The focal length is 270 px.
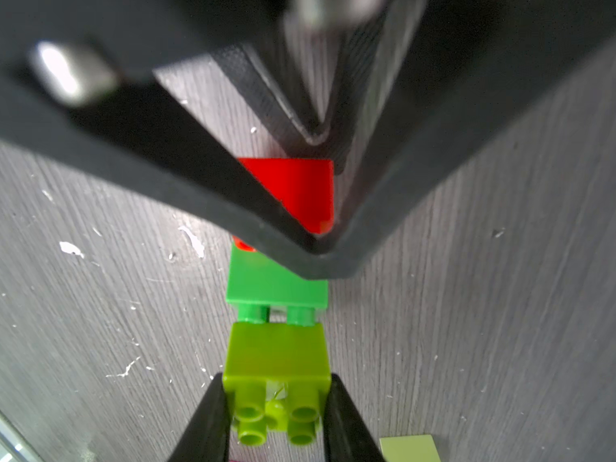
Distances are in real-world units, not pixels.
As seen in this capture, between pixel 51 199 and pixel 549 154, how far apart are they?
0.20 m

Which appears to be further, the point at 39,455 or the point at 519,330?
the point at 39,455

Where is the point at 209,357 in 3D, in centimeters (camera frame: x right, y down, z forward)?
(-5.6, 6.6, 15.0)

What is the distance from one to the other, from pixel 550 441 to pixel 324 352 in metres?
0.19

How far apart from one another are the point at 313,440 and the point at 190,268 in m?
0.08

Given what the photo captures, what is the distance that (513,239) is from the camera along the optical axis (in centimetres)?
11.8

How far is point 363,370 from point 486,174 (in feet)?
0.35

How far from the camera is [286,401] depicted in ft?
0.27

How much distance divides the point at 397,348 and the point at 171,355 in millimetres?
124

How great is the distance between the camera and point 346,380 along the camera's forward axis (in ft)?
0.51

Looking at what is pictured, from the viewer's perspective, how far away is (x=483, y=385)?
15.7cm

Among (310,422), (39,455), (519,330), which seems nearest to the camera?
(310,422)

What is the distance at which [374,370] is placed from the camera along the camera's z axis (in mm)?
153

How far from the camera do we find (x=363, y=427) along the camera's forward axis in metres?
0.07

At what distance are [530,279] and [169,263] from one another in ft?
0.53

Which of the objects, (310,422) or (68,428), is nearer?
(310,422)

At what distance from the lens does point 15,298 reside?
0.13 m

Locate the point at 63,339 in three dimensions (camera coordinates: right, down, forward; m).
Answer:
(-0.141, 0.058, 0.145)

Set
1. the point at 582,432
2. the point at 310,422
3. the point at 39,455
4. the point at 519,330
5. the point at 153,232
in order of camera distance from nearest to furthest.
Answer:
the point at 310,422 → the point at 153,232 → the point at 519,330 → the point at 582,432 → the point at 39,455

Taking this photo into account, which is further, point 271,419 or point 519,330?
point 519,330

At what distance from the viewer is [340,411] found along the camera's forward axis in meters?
0.08

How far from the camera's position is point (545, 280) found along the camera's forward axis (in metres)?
0.13

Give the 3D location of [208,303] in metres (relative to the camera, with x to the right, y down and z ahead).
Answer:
(-0.050, 0.034, 0.133)
